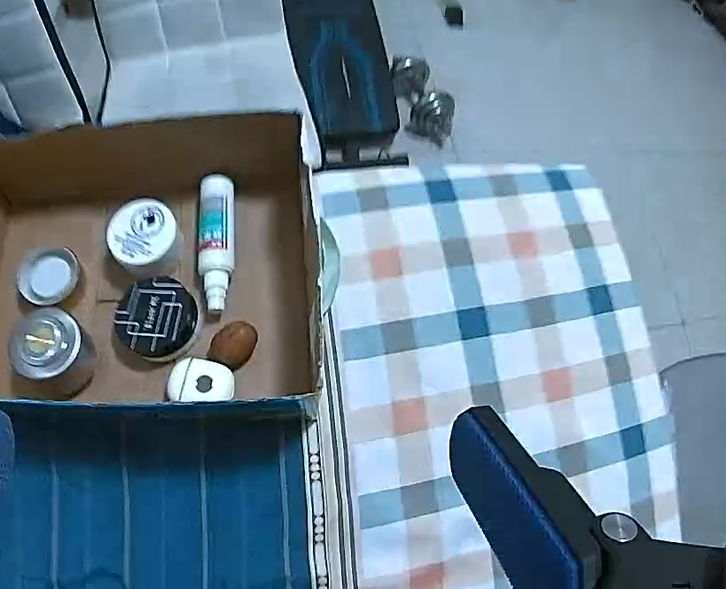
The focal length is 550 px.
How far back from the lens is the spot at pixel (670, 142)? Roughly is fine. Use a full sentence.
In camera coordinates, the spot at pixel (670, 142) has a depth of 58 in.
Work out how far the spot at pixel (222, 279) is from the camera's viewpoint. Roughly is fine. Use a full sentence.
From where the picture was taken, the spot at pixel (222, 279) is about 18 in away.
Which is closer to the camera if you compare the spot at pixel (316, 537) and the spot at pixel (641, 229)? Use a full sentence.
Looking at the spot at pixel (316, 537) and the spot at pixel (641, 229), the camera sits closer to the spot at pixel (316, 537).
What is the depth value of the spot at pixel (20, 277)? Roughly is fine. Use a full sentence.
The spot at pixel (20, 277) lies at roughly 17 in from the camera.
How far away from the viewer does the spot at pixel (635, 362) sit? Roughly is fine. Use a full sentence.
Relative to the camera, the spot at pixel (635, 362) sits at a depth of 19 in.
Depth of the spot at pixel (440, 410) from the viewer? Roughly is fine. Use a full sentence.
The distance from the camera to the spot at pixel (440, 410) is 17 in.
